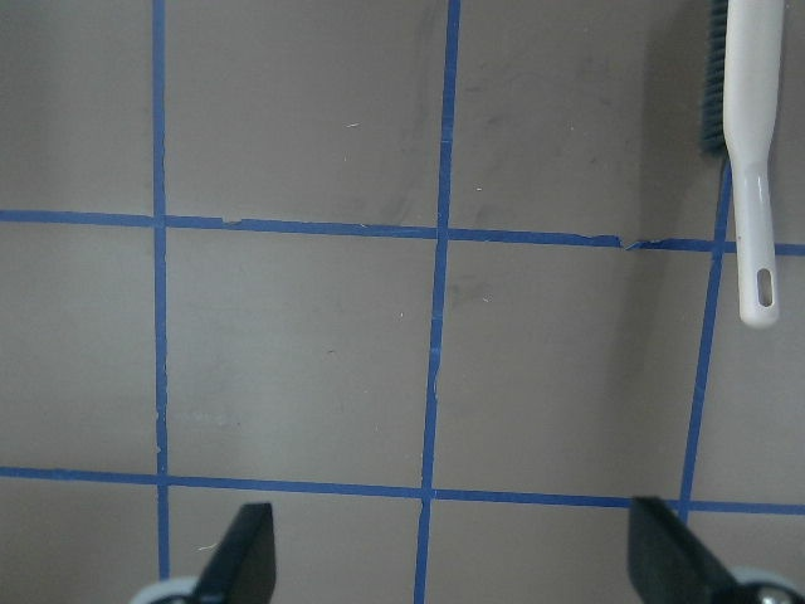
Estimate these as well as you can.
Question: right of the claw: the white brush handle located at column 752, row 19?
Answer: yes

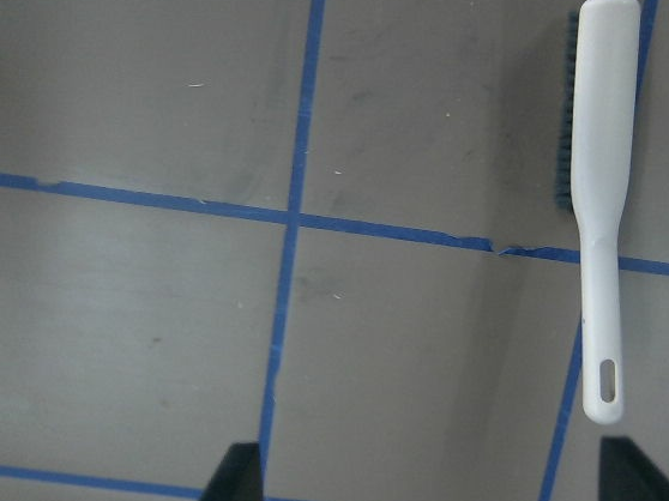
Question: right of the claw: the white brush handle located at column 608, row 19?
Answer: yes

